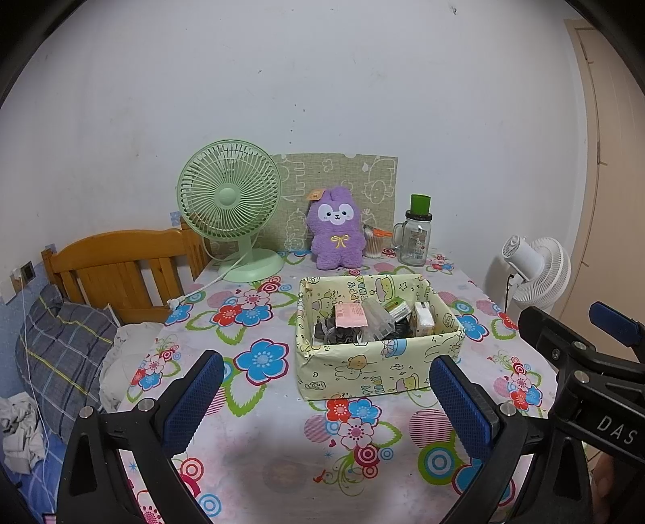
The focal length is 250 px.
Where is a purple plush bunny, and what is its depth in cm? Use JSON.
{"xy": [335, 231], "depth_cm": 60.0}
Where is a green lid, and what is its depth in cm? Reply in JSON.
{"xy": [421, 204], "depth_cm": 57.2}
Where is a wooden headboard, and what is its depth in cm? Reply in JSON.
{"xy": [117, 265], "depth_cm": 65.3}
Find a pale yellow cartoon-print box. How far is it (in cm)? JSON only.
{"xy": [374, 364], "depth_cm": 25.3}
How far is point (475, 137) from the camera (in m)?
0.596
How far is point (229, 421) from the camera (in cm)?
25.7
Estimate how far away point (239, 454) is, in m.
0.219
